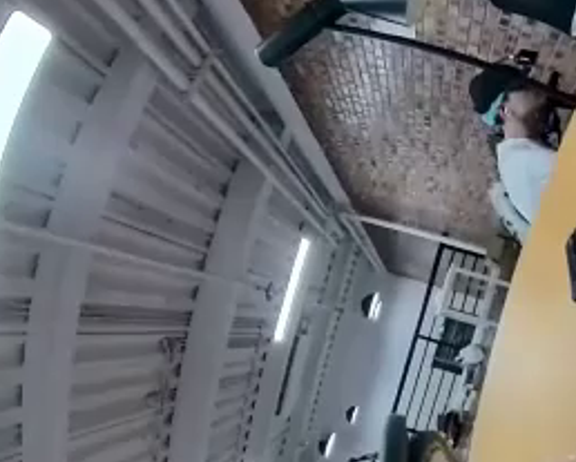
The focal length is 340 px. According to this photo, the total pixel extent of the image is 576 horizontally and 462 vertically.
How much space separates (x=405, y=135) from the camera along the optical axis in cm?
276.8

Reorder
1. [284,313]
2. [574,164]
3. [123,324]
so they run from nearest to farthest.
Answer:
[574,164], [123,324], [284,313]

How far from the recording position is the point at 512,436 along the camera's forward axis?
32.2cm

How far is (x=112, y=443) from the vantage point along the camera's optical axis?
2464mm

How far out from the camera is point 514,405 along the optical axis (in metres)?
0.359

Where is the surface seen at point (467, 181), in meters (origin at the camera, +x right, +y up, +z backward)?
(1.660, 0.550, -2.989)

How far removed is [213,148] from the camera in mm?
3199

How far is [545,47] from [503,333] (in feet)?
5.335

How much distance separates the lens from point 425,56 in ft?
6.194

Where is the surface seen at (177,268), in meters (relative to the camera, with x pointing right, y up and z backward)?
(-0.800, -0.248, -2.526)

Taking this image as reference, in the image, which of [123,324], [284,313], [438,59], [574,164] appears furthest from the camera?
[284,313]

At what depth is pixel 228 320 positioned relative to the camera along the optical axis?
10.475 feet

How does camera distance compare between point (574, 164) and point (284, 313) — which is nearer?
point (574, 164)

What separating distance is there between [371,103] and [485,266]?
3082mm

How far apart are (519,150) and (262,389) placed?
15.190 feet

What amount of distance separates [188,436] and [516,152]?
11.545 feet

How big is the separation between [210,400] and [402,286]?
3.032m

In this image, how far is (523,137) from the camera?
1.015 meters

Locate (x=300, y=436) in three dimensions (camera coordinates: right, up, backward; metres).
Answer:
(0.034, -3.107, -4.619)

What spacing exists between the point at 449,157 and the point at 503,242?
5.979 feet

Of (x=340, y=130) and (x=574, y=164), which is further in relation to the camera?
(x=340, y=130)

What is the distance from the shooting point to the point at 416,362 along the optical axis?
4.305 m

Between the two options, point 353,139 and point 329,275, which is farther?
point 329,275
